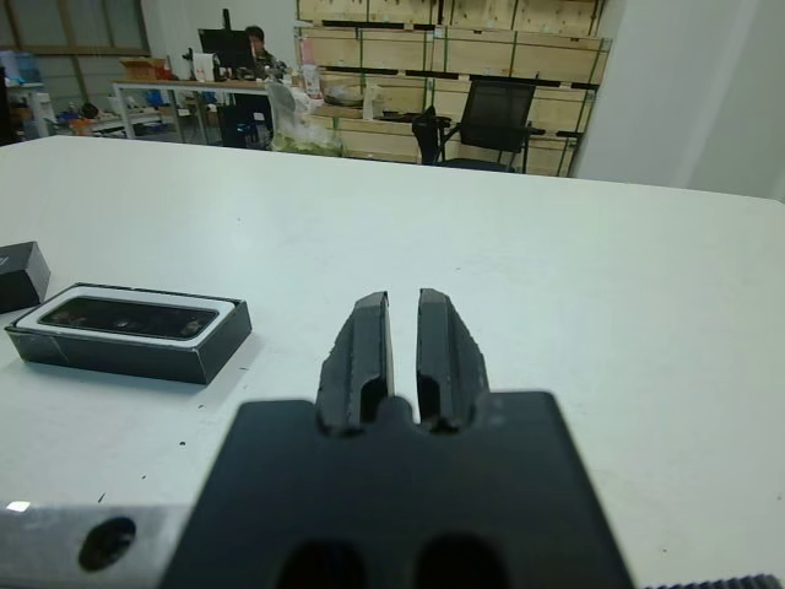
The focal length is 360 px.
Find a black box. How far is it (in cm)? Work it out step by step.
Location: (80, 346)
Opposite edges: (20, 319), (239, 344)
Size in the image = √((239 - 20)² + (344 - 319)²) = 220 px
Actual size ≈ 10.9 cm
Depth = focal length × actual size / size in the image = 360 × 10.9 / 220 = 17.8 cm
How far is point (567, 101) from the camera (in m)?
2.243
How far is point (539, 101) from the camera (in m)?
2.271
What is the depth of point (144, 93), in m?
3.399
